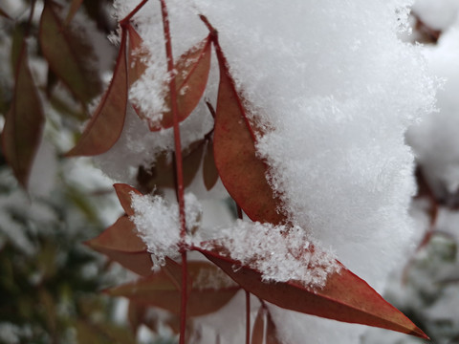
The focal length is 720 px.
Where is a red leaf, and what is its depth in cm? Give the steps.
Location: (322, 300)
Endpoints: (198, 248), (426, 336)
Size in the image = √((426 - 198)² + (336 - 248)²) = 244 px
Real size ≈ 4.9 cm
Depth = focal length × real size / size in the image = 720 × 4.9 / 244 = 14.5 cm
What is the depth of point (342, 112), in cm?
16.0
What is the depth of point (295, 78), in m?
0.166
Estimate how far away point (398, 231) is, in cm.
19.1
